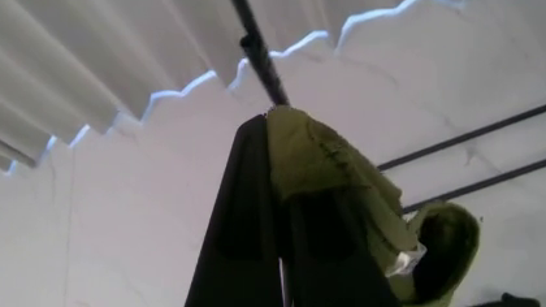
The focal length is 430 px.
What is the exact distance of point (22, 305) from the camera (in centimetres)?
138.9

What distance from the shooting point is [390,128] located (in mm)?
1320

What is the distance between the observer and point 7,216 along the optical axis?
1.593 metres

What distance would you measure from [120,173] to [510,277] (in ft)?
4.089

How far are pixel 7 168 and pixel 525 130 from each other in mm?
1883

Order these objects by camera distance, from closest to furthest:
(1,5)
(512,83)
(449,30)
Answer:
(1,5), (512,83), (449,30)

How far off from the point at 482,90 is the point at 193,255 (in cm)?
99.7

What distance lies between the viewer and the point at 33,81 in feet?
4.384

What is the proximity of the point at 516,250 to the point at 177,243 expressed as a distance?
3.053 feet

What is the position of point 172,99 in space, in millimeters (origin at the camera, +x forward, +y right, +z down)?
(1632, -398, -213)

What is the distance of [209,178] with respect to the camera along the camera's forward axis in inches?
55.79

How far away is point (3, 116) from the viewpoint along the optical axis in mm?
1470

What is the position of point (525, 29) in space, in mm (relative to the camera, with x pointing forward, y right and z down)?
(1347, 770, -382)

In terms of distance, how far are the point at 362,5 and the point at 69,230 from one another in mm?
1323

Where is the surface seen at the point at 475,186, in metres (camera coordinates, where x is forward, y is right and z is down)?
(1.167, 0.530, 0.086)

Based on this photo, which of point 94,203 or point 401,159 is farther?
point 94,203

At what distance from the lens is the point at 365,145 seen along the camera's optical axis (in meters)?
1.316

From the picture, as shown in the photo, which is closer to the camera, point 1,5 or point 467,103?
point 1,5

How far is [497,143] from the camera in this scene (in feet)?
3.970

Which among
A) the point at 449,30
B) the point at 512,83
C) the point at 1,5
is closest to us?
the point at 1,5

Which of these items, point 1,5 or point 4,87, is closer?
point 1,5

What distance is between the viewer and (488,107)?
126.5cm

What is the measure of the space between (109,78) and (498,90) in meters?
1.253
